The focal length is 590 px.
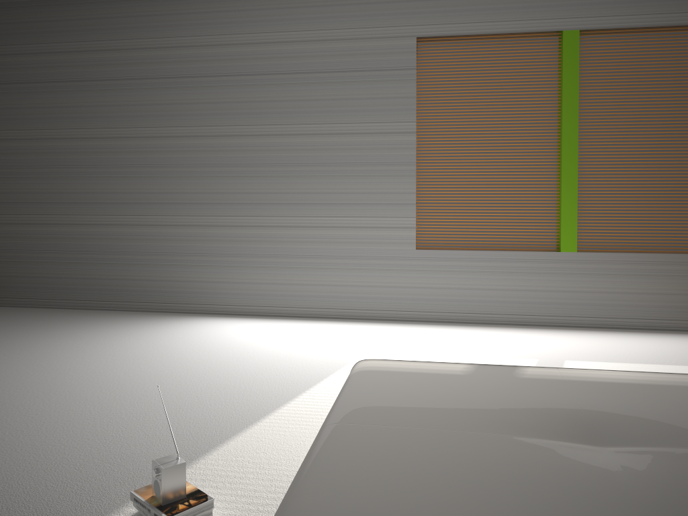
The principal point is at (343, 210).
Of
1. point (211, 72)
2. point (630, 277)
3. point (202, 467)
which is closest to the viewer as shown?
point (202, 467)

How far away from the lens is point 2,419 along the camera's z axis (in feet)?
10.2

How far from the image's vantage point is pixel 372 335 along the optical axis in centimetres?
494

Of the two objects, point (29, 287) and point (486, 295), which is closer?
point (486, 295)

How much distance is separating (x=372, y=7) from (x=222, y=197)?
228cm

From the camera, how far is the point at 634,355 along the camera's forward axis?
14.2ft

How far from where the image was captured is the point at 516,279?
5299mm

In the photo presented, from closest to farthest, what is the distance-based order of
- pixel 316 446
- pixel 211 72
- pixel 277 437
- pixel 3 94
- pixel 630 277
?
pixel 316 446 < pixel 277 437 < pixel 630 277 < pixel 211 72 < pixel 3 94

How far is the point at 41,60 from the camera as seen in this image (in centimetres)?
602

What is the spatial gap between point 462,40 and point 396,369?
12.8ft

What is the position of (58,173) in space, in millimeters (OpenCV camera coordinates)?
(-2895, -380, 6029)

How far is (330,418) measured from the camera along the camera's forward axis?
180 centimetres

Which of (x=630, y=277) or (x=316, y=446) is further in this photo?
(x=630, y=277)

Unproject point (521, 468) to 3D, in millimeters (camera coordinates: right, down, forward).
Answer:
(432, 628, 1444)

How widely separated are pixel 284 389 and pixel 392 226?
7.38ft

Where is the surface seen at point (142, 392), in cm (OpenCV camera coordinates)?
(-120, 108, 353)

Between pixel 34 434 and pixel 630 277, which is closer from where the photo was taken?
pixel 34 434

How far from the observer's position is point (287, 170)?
5.62m

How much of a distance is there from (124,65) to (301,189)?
7.12 feet

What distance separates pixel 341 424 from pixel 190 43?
15.9 feet

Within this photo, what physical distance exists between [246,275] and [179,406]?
2.46 m

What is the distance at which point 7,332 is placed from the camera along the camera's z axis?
16.5ft

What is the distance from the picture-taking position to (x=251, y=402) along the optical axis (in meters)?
3.37
